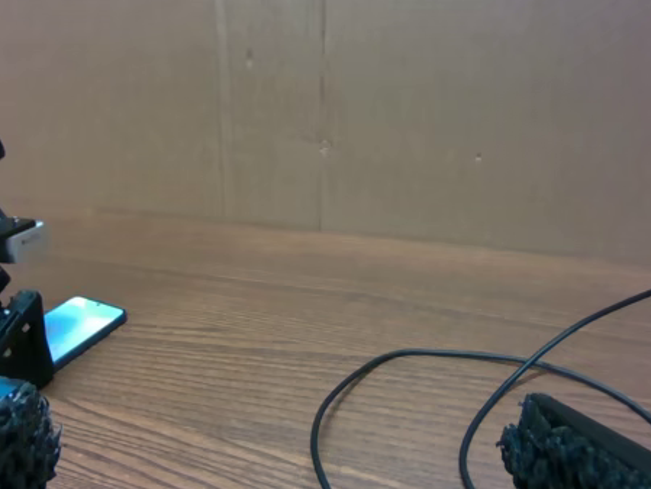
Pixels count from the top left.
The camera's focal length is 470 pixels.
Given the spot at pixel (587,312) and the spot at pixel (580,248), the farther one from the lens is the spot at pixel (580,248).
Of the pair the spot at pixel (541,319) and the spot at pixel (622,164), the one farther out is the spot at pixel (622,164).
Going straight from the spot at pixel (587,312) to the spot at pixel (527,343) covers 3.7in.
